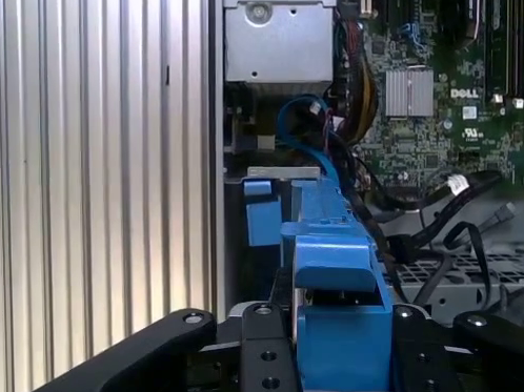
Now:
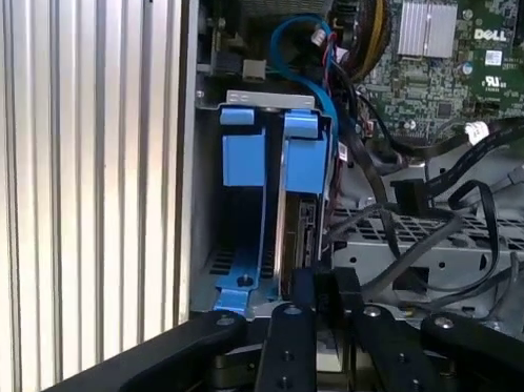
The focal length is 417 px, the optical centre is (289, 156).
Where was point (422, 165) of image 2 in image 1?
[417, 211]
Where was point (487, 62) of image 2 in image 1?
[465, 116]
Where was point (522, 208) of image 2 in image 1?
[511, 243]
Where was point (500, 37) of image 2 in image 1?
[473, 94]
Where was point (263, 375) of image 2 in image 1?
on the gripper
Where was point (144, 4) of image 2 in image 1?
[162, 87]
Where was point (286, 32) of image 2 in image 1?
[289, 109]
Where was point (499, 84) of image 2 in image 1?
[477, 134]
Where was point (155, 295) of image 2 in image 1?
hidden
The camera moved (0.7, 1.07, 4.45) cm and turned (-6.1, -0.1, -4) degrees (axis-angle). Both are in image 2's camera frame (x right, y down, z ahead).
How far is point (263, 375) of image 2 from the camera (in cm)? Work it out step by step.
Same point in image 1: it moves with the camera, so can't triangulate
Estimated depth ≈ 7.9 cm
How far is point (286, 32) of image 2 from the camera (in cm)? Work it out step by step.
Same point in image 1: (289, 109)
Lens distortion: small
Corrected for the turn = (289, 109) rotated by (6.1, 0.1, 4) degrees = (295, 63)
Parallax in y = 63 − 32 = 31 px
Pixels from centre = 63 − 156 = -93 px
Depth = (focal length × move down − pixels from centre × move ahead) ÷ parallax = (417 × 1.07 − (-93) × 4.45) ÷ 31 = (446.19 − (-413.85)) ÷ 31 = 860.04 ÷ 31 = 27.7 cm
